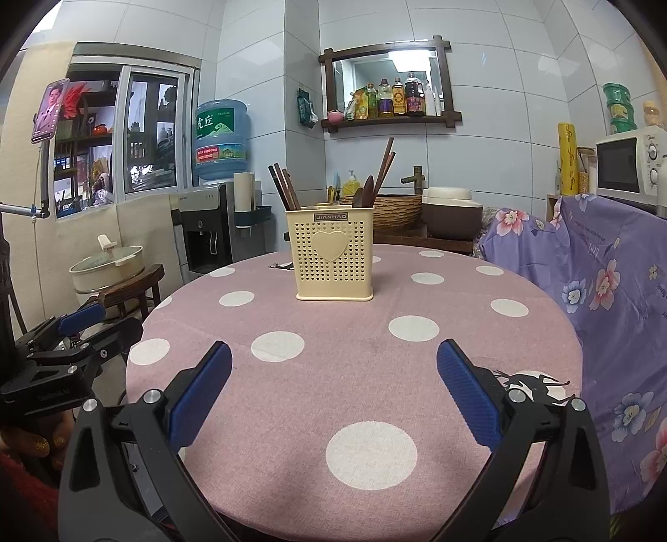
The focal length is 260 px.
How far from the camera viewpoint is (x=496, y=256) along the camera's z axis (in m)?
0.749

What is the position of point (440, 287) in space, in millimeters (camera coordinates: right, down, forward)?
(202, 35, 461)

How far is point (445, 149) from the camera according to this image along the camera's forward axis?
113.6 cm

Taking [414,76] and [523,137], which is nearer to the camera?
[523,137]

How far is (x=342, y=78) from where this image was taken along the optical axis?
1.223 meters

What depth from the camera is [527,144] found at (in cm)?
93.0

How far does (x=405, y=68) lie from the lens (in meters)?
1.065

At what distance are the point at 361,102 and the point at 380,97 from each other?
105mm

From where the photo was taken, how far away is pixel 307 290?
440 mm

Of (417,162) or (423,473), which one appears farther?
(417,162)

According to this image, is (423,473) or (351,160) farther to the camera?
(351,160)

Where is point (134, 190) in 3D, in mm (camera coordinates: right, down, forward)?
(-947, -376, 904)

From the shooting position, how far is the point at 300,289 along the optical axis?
44.2 centimetres

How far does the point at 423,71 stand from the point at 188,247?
1555 millimetres

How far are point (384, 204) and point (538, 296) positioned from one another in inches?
26.73

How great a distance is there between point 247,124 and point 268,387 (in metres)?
1.232

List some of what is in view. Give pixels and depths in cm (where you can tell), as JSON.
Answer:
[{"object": "spoon", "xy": [368, 190], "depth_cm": 36.8}, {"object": "woven basket", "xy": [396, 209], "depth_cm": 95.8}, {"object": "purple floral cloth", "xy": [617, 284]}]

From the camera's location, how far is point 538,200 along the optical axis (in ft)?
3.274
